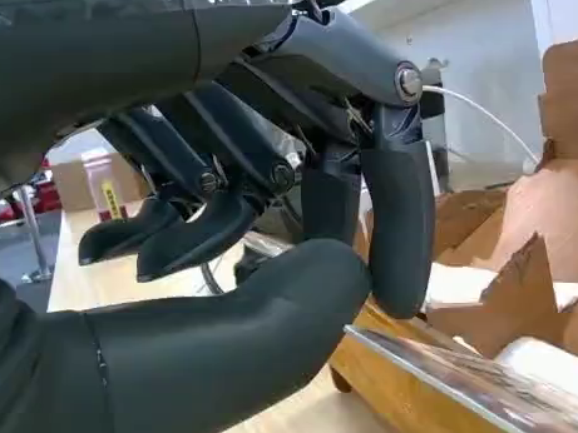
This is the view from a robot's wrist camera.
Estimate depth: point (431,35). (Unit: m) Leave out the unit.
0.705
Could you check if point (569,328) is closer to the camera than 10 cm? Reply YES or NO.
NO
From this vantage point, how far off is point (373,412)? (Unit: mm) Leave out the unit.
247
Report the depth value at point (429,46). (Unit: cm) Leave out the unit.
71.6
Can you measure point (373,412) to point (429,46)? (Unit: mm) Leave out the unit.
588
